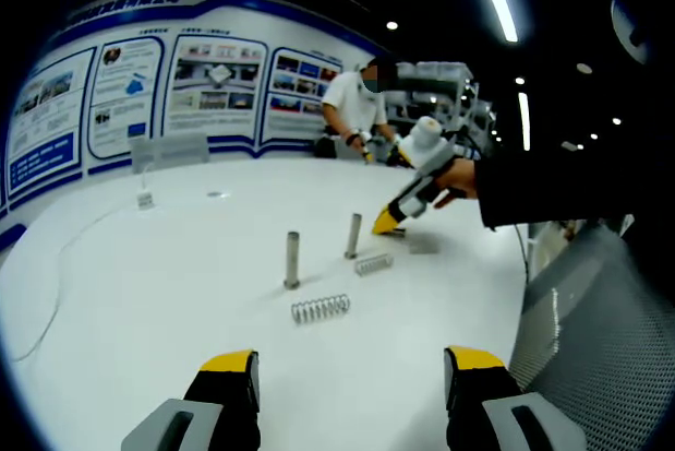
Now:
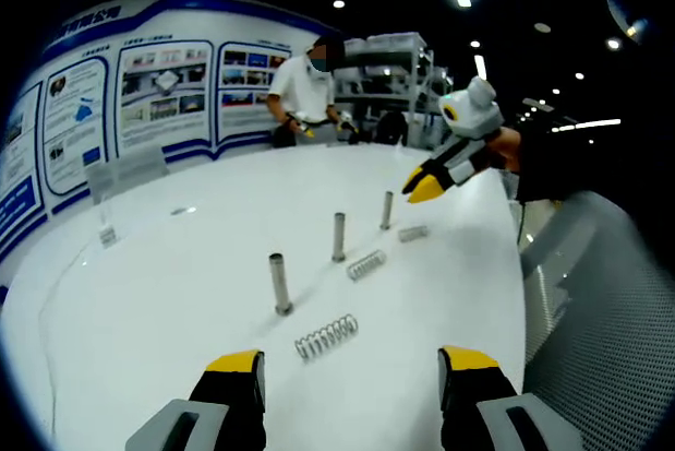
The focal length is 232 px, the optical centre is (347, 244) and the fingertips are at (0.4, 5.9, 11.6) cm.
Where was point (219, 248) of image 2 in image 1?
[245, 229]
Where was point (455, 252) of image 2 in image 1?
[459, 267]
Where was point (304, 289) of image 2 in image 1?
[313, 275]
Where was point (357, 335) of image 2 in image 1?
[349, 315]
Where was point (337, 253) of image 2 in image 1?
[350, 250]
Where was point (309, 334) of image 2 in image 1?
[306, 301]
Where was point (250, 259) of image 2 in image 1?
[270, 242]
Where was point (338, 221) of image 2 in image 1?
[355, 221]
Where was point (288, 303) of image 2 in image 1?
[296, 279]
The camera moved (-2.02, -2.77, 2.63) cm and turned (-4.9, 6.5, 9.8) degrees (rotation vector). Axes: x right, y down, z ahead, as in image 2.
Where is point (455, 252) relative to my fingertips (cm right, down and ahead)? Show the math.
In image 1: (459, 267)
Lens distortion: too large to triangulate
Estimated depth ≈ 30.8 cm
Right of the camera ≈ 15.5 cm
Down from the camera ≈ 1.2 cm
Offset = (right, down, depth) - fingertips = (15.5, 1.2, 30.8) - (0.4, 5.9, 11.6) = (15.1, -4.7, 19.2) cm
Is that point where the fingertips would close? no
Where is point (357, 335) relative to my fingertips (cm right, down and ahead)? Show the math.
In image 1: (349, 315)
Lens distortion: too large to triangulate
Estimated depth ≈ 18.3 cm
Right of the camera ≈ 0.8 cm
Down from the camera ≈ 7.6 cm
Offset = (right, down, depth) - fingertips = (0.8, 7.6, 18.3) - (0.4, 5.9, 11.6) = (0.4, 1.7, 6.7) cm
Is that point where the fingertips would close? no
